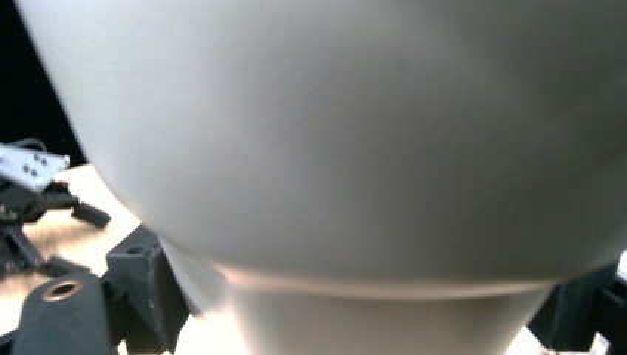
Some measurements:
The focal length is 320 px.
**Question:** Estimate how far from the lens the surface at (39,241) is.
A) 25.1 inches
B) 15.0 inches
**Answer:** B

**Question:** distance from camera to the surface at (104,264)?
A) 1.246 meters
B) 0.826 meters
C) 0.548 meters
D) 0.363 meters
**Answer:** D

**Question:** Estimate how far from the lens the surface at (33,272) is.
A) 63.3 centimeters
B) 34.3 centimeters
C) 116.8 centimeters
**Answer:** B

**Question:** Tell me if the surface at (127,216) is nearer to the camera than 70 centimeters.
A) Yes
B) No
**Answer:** A

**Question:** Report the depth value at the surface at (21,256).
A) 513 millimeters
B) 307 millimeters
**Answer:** B

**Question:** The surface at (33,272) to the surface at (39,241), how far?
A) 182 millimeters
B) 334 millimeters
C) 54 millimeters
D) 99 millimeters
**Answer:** C

